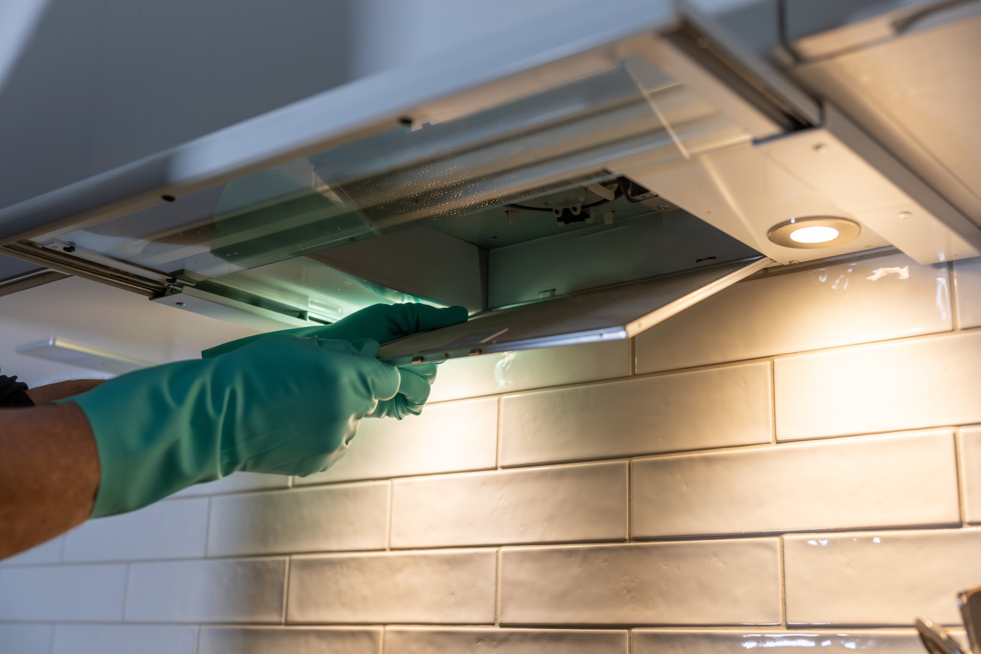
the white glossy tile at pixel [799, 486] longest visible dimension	25.2 cm
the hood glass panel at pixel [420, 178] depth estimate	88.7 cm
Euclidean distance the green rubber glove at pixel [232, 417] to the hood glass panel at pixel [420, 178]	23.7 cm
